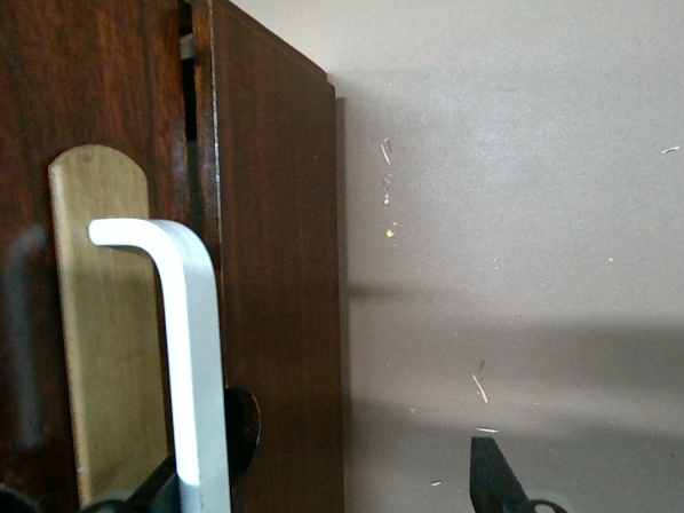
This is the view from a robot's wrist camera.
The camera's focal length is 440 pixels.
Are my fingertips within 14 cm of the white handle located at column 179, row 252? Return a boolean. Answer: True
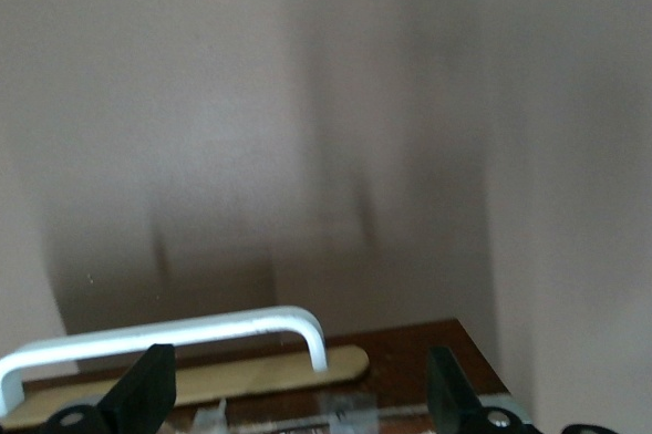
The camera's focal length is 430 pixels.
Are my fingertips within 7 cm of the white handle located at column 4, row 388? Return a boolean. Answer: False
